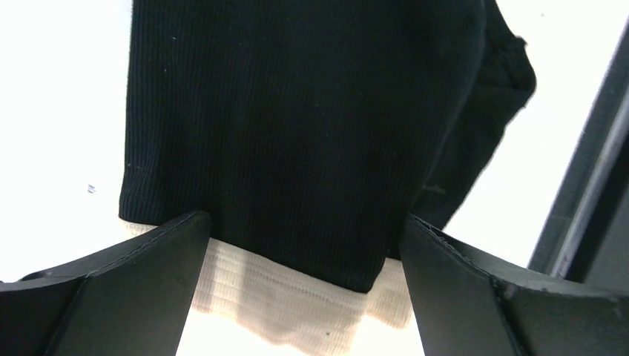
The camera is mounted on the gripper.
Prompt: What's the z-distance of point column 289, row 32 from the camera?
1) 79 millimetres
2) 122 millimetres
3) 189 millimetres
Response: 2) 122 millimetres

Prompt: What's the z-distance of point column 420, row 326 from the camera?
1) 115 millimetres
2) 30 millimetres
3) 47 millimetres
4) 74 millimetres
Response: 1) 115 millimetres

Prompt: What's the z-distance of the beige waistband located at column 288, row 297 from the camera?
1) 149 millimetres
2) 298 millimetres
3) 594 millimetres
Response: 1) 149 millimetres

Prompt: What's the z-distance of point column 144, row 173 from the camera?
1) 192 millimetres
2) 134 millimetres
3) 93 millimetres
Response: 2) 134 millimetres

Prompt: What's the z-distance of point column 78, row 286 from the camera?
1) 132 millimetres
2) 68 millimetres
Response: 2) 68 millimetres

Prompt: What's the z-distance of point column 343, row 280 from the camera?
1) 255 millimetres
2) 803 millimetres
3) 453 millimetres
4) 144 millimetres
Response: 4) 144 millimetres

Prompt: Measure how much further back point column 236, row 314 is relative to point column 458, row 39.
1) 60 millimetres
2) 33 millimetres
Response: 2) 33 millimetres

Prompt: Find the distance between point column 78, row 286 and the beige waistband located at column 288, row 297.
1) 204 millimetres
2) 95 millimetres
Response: 2) 95 millimetres

